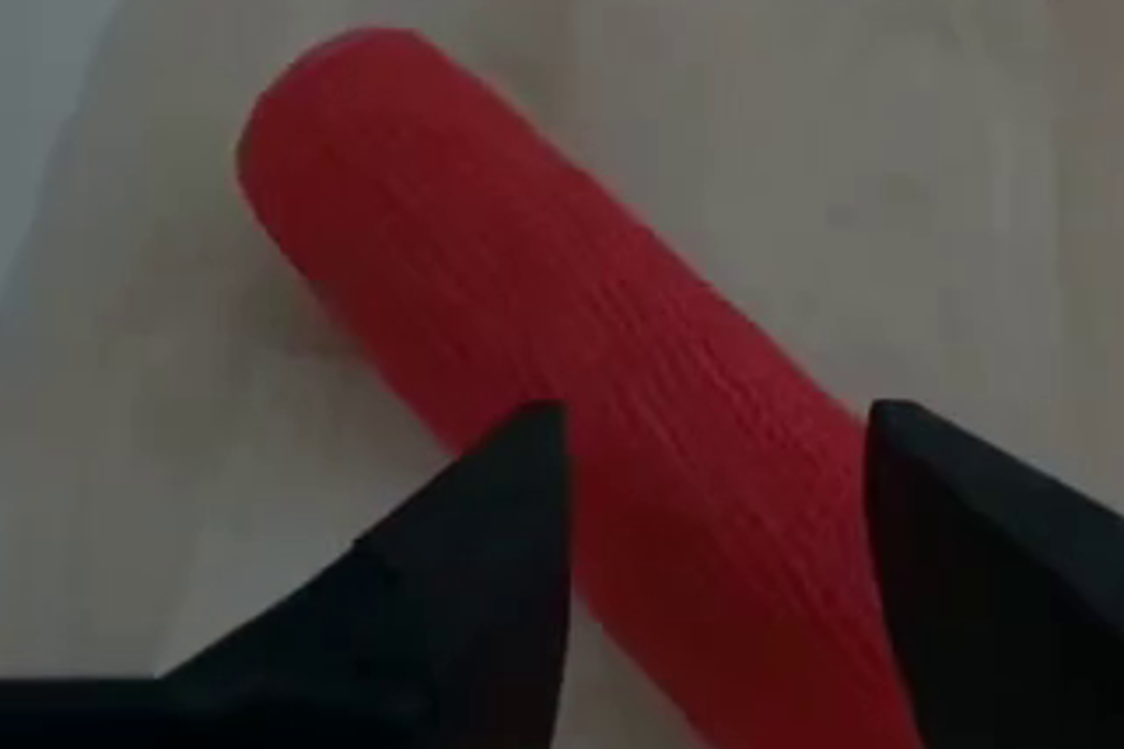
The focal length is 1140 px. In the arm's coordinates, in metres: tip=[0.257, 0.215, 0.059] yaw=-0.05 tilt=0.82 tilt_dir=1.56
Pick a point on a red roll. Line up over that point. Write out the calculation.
Red roll: at (537, 320)
Spot straight below the gripper: (710, 510)
Offset right in the image ≈ -0.020 m
Offset up in the image ≈ 0.024 m
Image right, in the arm's axes = (cos(yaw), sin(yaw)) = (cos(-0.05), sin(-0.05)) = (0.999, -0.050)
Image up, in the arm's axes = (-sin(yaw), cos(yaw)) = (0.050, 0.999)
Move = offset right * image right + offset up * image up = -0.020 * (0.999, -0.050) + 0.024 * (0.050, 0.999) = (-0.019, 0.025) m
New position = tip + move = (0.257, 0.215) + (-0.019, 0.025) = (0.238, 0.240) m
Length of the move = sqrt((-0.019)^2 + 0.025^2) = 0.031 m
Lined up before moving (within 0.02 m)? 0.031 >= 0.02, so no
